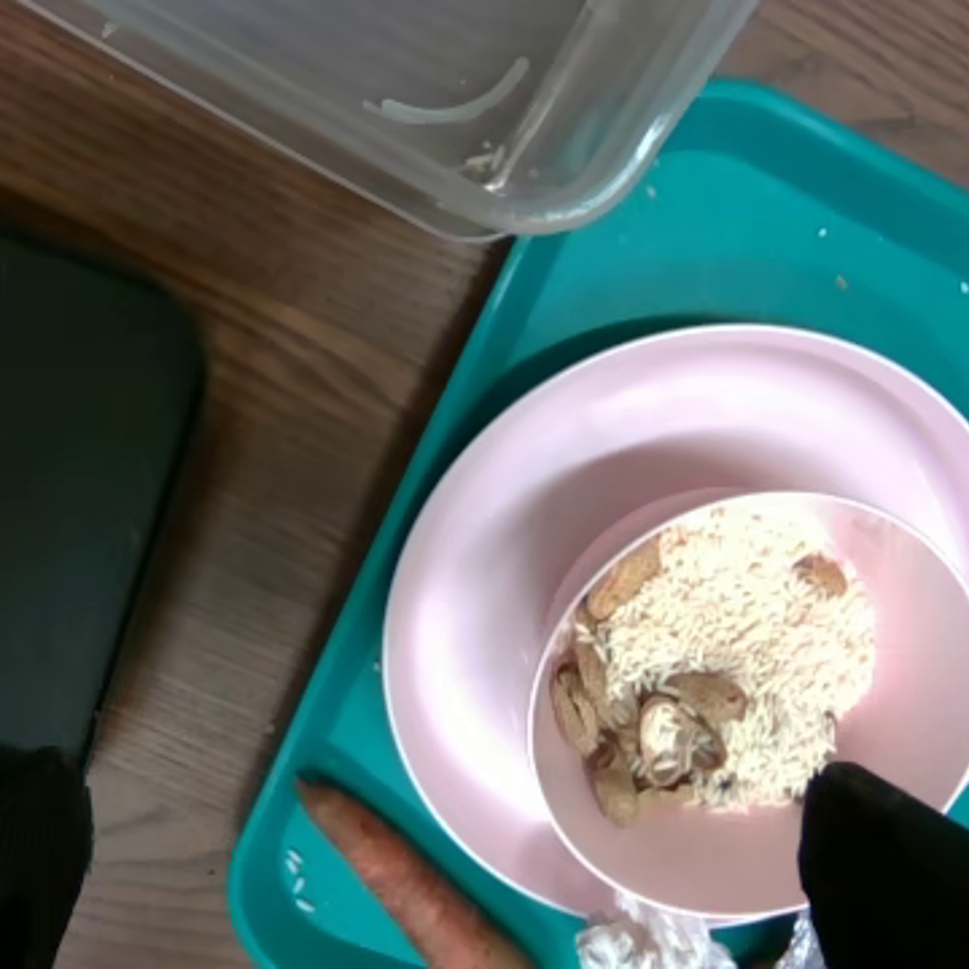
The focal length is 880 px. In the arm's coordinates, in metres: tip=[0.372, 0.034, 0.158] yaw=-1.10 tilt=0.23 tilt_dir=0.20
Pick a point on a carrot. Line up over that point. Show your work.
Carrot: at (426, 911)
Where the gripper would land: (413, 481)
Offset right in the image ≈ 0.004 m
Offset up in the image ≈ -0.134 m
Image right, in the arm's axes = (cos(yaw), sin(yaw)) = (cos(-1.10), sin(-1.10)) = (0.454, -0.891)
Image up, in the arm's axes = (-sin(yaw), cos(yaw)) = (0.891, 0.454)
Move = offset right × image right + offset up × image up = 0.004 × (0.454, -0.891) + (-0.134) × (0.891, 0.454) = (-0.118, -0.064) m
Target = tip + move = (0.372, 0.034) + (-0.118, -0.064) = (0.254, -0.030) m
Length of the move = √((-0.118)² + (-0.064)²) = 0.134 m
Lined up to begin with (within 0.02 m)? 0.134 ≥ 0.02, so no
